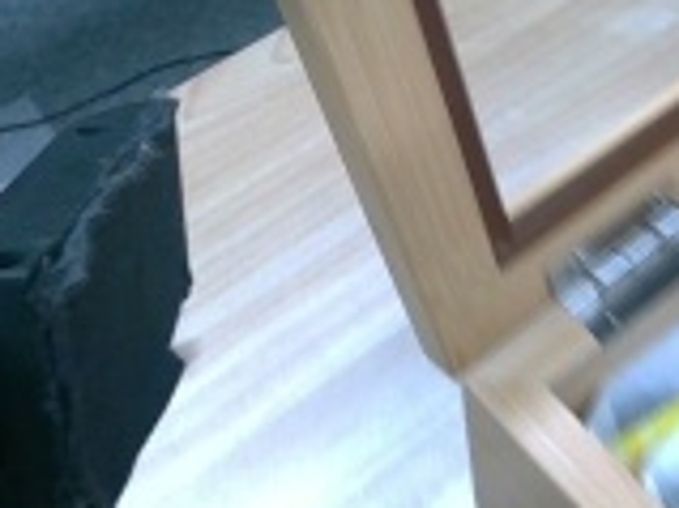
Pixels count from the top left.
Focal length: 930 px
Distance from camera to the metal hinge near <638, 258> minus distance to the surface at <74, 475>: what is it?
I'd say 11.4 centimetres.
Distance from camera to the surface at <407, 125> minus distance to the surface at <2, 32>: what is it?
I'd say -130.4 centimetres.
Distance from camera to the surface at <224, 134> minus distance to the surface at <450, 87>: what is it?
I'd say 18.2 centimetres.
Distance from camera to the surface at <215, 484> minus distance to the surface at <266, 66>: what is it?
I'd say -9.5 centimetres.
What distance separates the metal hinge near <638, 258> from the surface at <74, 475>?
Just about 14.5 centimetres.
